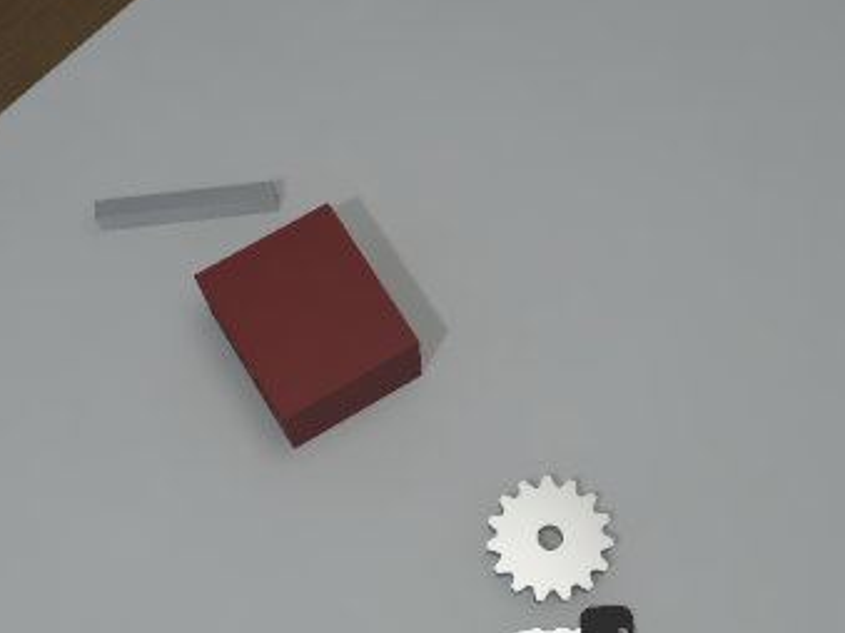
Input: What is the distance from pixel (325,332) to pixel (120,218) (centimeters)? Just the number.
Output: 11.2
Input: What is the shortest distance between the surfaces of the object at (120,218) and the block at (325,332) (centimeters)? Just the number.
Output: 2.6
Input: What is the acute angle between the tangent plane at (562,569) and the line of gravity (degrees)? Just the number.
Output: 90
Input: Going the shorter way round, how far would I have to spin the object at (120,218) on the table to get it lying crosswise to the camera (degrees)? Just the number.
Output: 7
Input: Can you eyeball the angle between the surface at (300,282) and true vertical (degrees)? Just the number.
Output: 90
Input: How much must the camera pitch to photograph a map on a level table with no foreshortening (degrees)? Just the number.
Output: 23
